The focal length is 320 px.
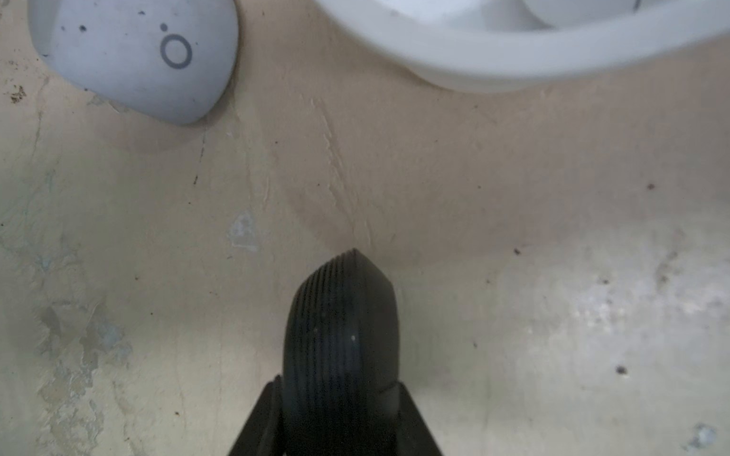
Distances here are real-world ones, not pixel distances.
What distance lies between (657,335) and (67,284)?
0.263m

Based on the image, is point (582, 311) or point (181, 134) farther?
point (181, 134)

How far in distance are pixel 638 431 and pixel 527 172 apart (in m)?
0.084

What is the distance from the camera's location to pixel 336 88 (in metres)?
0.118

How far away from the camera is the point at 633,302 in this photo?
10.6 cm

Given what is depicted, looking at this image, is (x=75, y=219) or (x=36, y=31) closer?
(x=36, y=31)

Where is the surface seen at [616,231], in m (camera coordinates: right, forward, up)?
(0.076, 0.104, -0.001)

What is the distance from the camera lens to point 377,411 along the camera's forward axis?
0.071 metres

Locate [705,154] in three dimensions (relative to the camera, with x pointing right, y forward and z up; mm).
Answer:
(94, 97, 19)

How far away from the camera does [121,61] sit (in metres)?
0.105

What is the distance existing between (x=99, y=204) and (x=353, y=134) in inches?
5.49

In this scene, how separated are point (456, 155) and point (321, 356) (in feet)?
0.248

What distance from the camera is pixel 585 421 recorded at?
0.371ft

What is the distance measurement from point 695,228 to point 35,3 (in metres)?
0.225

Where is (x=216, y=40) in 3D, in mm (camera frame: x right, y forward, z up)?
(-56, 113, 66)

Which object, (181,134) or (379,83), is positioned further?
(181,134)

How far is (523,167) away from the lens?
0.108 m

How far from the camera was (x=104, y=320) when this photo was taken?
0.532 feet

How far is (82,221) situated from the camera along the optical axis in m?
0.158

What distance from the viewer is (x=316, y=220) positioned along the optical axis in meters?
0.127

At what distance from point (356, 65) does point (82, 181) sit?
15.4 cm
